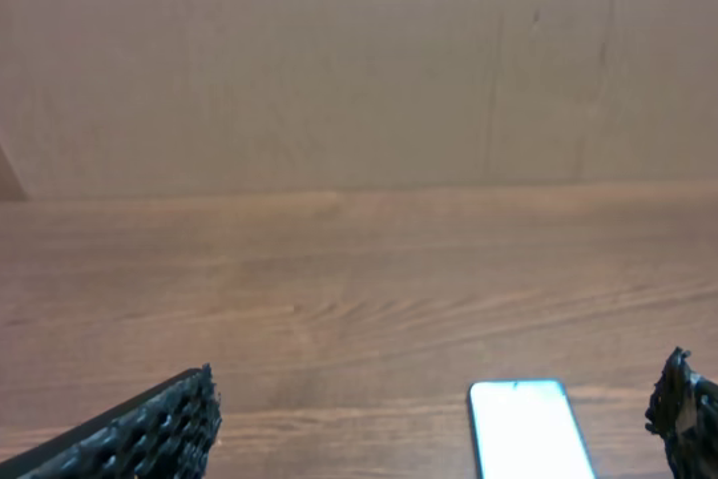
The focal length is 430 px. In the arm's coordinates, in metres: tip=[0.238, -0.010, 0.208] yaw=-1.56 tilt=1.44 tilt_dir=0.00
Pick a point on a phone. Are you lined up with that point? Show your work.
Phone: pixel (529, 445)
Where the gripper would land, going straight down: below the picture
Gap right in the picture ~ 0.084 m
Gap up in the picture ~ 0.115 m
Picture right, in the arm's axes = (cos(yaw), sin(yaw)) = (cos(-1.56), sin(-1.56)) = (0.011, -1.000)
Picture up, in the arm's axes = (-sin(yaw), cos(yaw)) = (1.000, 0.011)
Move = gap right * picture right + gap up * picture up = 0.084 * (0.011, -1.000) + 0.115 * (1.000, 0.011) = (0.116, -0.083) m
Target = tip + move = (0.238, -0.010) + (0.116, -0.083) = (0.354, -0.093) m
Length of the move = sqrt(0.116**2 + (-0.083)**2) = 0.143 m
Lined up (within 0.02 m)? 0.143 >= 0.02, so no
